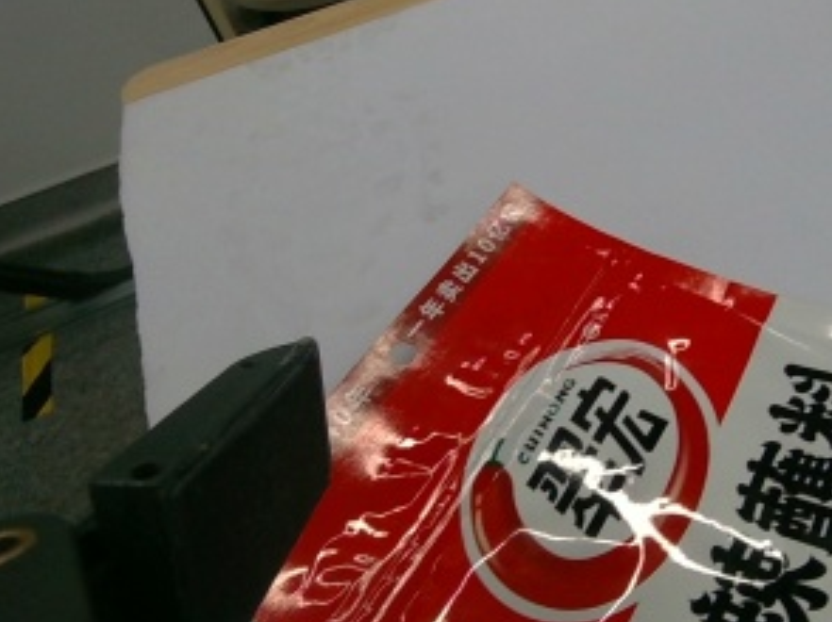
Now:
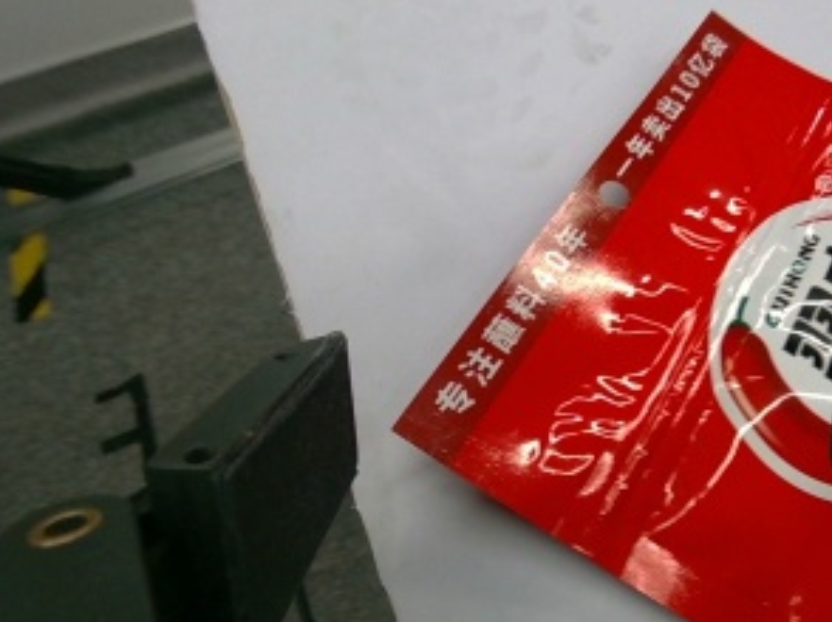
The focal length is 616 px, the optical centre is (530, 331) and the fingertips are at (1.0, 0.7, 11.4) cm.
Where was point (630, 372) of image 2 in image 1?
[389, 511]
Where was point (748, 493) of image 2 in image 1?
[472, 617]
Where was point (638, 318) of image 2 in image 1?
[405, 461]
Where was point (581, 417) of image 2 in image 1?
[341, 553]
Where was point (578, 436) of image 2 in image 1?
[336, 571]
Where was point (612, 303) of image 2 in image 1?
[384, 451]
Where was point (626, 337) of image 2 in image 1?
[390, 481]
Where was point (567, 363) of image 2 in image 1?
[337, 505]
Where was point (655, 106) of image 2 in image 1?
[451, 270]
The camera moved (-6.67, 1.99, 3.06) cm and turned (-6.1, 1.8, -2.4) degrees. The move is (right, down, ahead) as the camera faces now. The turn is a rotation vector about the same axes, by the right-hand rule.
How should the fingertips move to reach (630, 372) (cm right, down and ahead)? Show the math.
Same point in image 1: (389, 511)
Lens distortion: small
Without the rotation = (389, 511) rotated by (6.1, -1.8, 2.4) degrees = (366, 437)
Parallax in x = 366 − 630 = -264 px
Pixels from centre = 366 − 530 = -164 px
Depth = (focal length × move right − pixels from centre × move ahead) / parallax = (616 × (-6.67) − (-164) × 3.06) / (-264) = (-4108.72 − (-501.84)) / (-264) = -3606.88 / (-264) = 13.7 cm
Right of the camera = (x − centre x) × depth / focal length = (630 − 530) × 13.7 / 616 = 2.2 cm
Down from the camera = (y − centre y) × depth / focal length = (372 − 331) × 13.7 / 616 = 0.9 cm
Offset = (right, down, depth) − fingertips = (2.2, 0.9, 13.7) − (1.0, 0.7, 11.4) = (1.2, 0.2, 2.3) cm
If I closed now, would that point be between the fingertips? no
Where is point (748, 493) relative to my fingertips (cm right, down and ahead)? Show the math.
Same point in image 1: (472, 617)
Lens distortion: small
Without the rotation = (472, 617) rotated by (6.1, -1.8, 2.4) degrees = (445, 539)
Parallax in x = 445 − 748 = -303 px
Pixels from centre = 445 − 530 = -85 px
Depth = (focal length × move right − pixels from centre × move ahead) / parallax = (616 × (-6.67) − (-85) × 3.06) / (-303) = (-4108.72 − (-260.1)) / (-303) = -3848.62 / (-303) = 12.7 cm
Right of the camera = (x − centre x) × depth / focal length = (748 − 530) × 12.7 / 616 = 4.5 cm
Down from the camera = (y − centre y) × depth / focal length = (493 − 331) × 12.7 / 616 = 3.3 cm
Offset = (right, down, depth) − fingertips = (4.5, 3.3, 12.7) − (1.0, 0.7, 11.4) = (3.5, 2.6, 1.3) cm
If I closed now, would that point be between the fingertips? no
